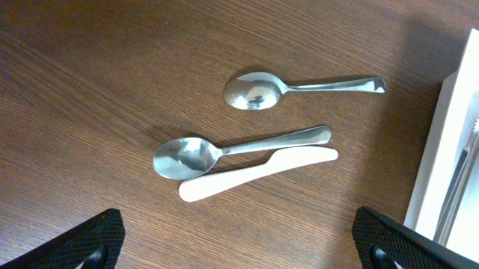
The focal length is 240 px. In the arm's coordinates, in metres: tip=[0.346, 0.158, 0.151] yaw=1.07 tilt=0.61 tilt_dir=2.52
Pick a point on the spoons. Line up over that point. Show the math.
Spoons: pixel (187, 156)
Spot straight below the gripper: (226, 190)
Offset right in the picture ≈ -0.039 m
Offset up in the picture ≈ 0.034 m
Picture right, in the arm's axes = (cos(yaw), sin(yaw)) = (cos(1.07), sin(1.07)) = (0.480, 0.877)
Picture up, in the arm's axes = (-sin(yaw), cos(yaw)) = (-0.877, 0.480)
Move = offset right × picture right + offset up × picture up = -0.039 × (0.480, 0.877) + 0.034 × (-0.877, 0.480) = (-0.049, -0.018) m
New position = tip + move = (0.346, 0.158) + (-0.049, -0.018) = (0.297, 0.140) m
Distance to move = √((-0.049)² + (-0.018)²) = 0.052 m
Lined up to begin with (within 0.02 m)? 0.052 ≥ 0.02, so no
